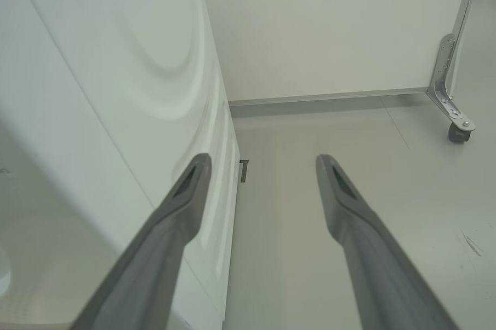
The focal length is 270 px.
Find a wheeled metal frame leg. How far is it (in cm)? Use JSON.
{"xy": [463, 127], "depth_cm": 66.5}
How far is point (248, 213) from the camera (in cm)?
63.4
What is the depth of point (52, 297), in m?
0.256
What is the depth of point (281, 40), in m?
0.714
